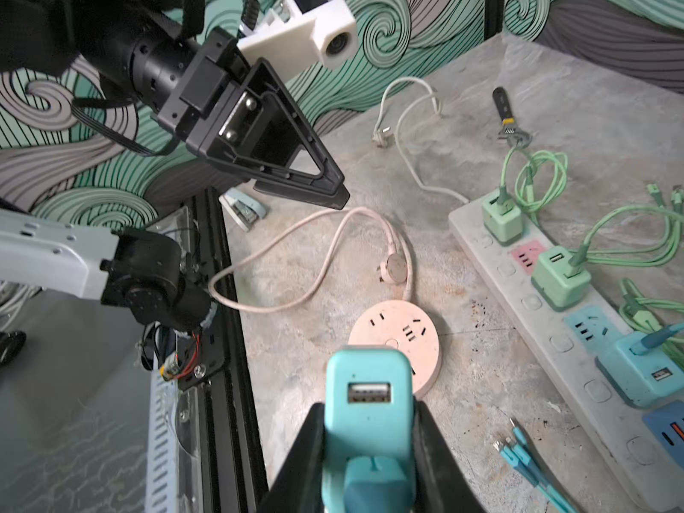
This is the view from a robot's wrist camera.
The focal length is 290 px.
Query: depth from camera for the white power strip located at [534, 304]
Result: about 0.275 m
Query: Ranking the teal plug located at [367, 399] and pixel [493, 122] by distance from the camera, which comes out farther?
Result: pixel [493, 122]
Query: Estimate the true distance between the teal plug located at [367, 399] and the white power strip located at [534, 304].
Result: about 0.268 m
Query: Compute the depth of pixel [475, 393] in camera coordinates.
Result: about 0.283 m
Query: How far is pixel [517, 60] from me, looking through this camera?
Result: about 0.533 m
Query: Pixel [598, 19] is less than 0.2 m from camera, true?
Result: no
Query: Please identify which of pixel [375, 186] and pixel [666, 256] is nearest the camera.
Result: pixel [666, 256]
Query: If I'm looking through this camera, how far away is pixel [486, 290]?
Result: about 0.330 m
